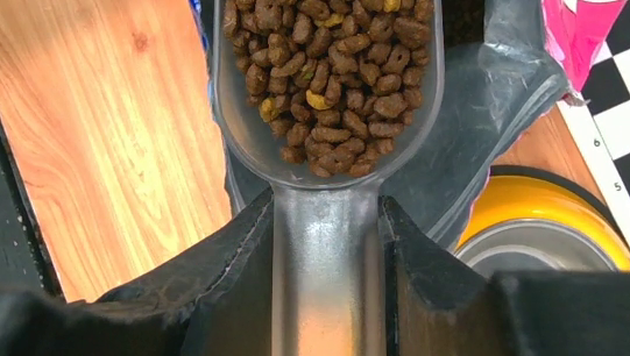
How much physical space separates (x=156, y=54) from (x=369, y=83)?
30.2cm

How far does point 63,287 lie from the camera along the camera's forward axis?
37.7cm

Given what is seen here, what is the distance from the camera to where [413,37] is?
0.118 metres

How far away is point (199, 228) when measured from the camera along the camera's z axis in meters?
0.376

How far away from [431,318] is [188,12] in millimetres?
370

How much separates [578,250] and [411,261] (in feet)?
0.967

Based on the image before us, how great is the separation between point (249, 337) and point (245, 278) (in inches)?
0.60

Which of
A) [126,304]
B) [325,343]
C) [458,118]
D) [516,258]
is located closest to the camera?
[126,304]

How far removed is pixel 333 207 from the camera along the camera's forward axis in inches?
5.07

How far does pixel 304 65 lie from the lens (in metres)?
0.121

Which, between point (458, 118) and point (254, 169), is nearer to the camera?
point (254, 169)

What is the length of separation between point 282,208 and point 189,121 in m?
0.268

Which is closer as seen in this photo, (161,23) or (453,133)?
(453,133)

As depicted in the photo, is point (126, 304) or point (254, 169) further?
point (254, 169)

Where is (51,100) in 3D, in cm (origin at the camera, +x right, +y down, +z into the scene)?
(-19.6, -5.8, 38.2)

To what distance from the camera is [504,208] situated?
0.340 metres

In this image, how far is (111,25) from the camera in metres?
0.384

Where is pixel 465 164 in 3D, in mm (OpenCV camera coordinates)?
(51, -5, 165)

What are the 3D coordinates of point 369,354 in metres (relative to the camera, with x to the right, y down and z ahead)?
(0.014, 0.044, 0.126)

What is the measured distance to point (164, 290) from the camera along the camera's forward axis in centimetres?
7.9

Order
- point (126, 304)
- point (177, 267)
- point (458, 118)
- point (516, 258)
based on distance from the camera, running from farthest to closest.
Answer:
1. point (516, 258)
2. point (458, 118)
3. point (177, 267)
4. point (126, 304)

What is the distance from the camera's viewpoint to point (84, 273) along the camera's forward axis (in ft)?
1.236
